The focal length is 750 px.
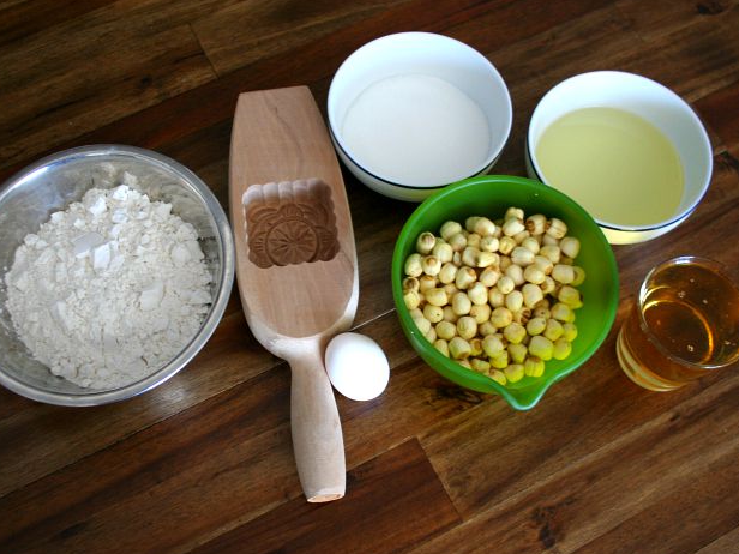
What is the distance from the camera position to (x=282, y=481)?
787 millimetres

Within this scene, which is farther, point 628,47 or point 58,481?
point 628,47

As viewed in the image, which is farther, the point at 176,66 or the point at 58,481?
the point at 176,66

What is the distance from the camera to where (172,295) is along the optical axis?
793mm

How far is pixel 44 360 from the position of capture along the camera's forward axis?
0.77 meters

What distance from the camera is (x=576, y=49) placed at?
1015mm

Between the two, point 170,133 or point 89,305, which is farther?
point 170,133

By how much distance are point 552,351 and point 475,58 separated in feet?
1.19

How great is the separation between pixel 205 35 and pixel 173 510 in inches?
23.9

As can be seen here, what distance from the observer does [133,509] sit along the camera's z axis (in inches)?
30.4

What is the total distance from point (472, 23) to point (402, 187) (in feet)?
1.13

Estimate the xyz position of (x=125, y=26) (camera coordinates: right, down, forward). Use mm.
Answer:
(-327, -335, 1001)

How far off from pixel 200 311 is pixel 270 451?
17 centimetres

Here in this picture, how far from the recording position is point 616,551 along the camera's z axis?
79 cm

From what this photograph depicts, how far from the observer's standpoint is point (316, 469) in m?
0.74

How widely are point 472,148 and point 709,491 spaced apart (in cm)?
45

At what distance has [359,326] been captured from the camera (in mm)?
851

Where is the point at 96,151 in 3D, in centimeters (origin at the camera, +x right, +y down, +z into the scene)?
(-30, -14, 82)

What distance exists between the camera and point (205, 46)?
0.99 meters

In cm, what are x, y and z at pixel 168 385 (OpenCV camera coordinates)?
(-22, 12, 82)

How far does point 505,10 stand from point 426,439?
60 centimetres
